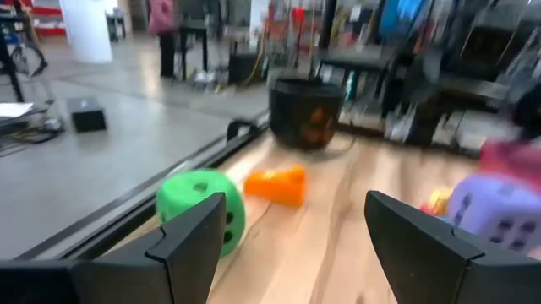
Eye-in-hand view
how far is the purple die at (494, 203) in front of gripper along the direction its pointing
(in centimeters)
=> 19.2 centimeters.
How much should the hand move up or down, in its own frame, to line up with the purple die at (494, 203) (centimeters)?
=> 11.3 centimeters down.
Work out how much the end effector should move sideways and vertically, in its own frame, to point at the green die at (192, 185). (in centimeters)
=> 9.9 centimeters left, 7.8 centimeters down.
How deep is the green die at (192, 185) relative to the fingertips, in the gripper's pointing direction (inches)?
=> 6.8 inches.
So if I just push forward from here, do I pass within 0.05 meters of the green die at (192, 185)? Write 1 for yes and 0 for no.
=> 0
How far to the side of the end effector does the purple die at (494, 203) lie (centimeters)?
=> 25.8 centimeters right.
